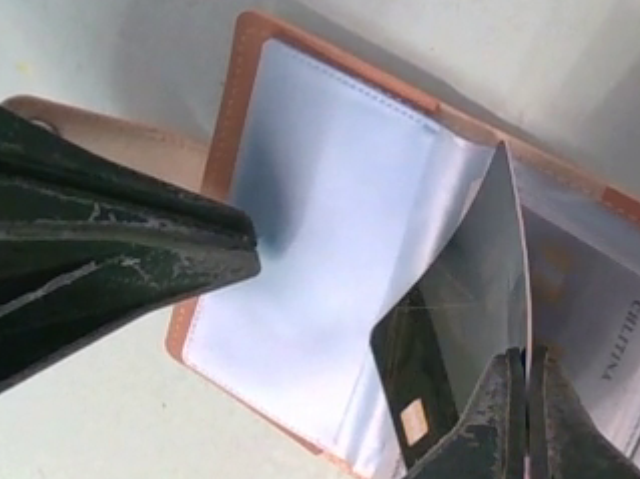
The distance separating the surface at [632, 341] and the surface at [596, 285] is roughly 1.3cm.
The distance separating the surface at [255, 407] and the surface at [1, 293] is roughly 8.0cm.
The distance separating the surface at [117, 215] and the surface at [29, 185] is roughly 1.8cm.
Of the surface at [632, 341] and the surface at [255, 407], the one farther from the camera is the surface at [255, 407].
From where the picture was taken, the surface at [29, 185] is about 19.3cm away.
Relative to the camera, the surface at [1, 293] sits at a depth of 20.4cm.
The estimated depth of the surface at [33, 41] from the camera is 28.2cm.
